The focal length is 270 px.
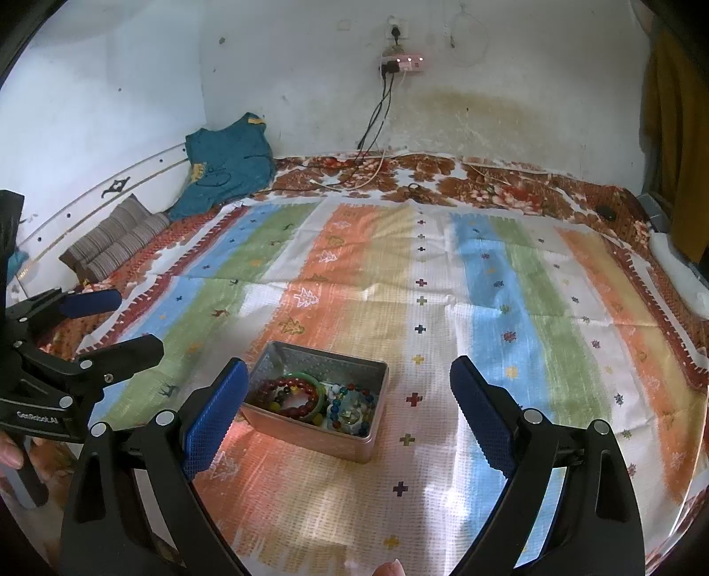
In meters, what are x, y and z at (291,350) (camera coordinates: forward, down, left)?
(0.303, 0.070, 0.072)

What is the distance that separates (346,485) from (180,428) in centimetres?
22.1

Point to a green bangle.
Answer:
[309, 378]

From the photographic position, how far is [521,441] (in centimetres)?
6.1

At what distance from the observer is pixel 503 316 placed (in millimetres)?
383

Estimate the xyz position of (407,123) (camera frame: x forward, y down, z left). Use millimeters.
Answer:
(896, -639, -207)

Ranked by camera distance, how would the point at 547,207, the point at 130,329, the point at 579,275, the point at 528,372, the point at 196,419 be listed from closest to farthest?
the point at 196,419 < the point at 528,372 < the point at 130,329 < the point at 579,275 < the point at 547,207

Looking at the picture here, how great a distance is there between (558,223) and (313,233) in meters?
0.73

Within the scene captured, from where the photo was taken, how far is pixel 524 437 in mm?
61

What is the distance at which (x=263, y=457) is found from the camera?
0.800 feet

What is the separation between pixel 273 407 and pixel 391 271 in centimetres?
31.3

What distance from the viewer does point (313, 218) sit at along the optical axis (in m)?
0.69

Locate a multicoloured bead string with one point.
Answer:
[349,407]

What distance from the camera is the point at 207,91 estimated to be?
95.2 cm

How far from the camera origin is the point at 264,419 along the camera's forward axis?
23.7 cm

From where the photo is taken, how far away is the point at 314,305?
1.461ft

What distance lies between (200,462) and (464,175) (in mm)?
1002

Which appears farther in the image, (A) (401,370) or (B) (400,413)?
(A) (401,370)

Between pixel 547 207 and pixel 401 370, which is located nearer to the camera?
pixel 401 370
